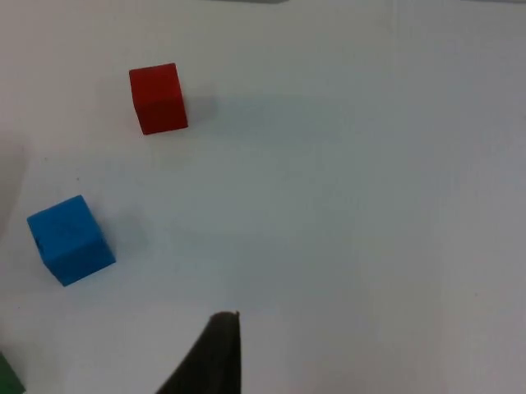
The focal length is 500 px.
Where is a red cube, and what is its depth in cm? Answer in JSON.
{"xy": [158, 98], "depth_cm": 49.5}
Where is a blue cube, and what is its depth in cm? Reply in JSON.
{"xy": [70, 240], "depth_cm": 41.1}
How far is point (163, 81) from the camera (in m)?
0.50
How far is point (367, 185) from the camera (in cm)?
49.2
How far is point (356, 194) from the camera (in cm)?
48.7
